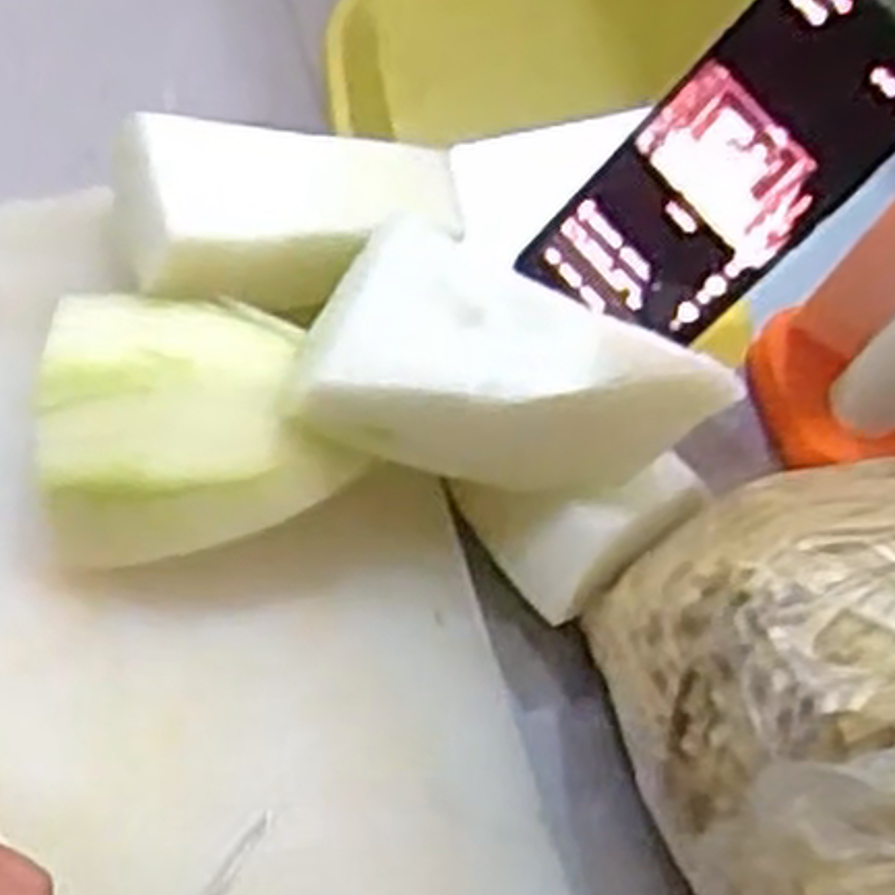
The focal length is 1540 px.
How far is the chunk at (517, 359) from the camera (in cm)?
55.7
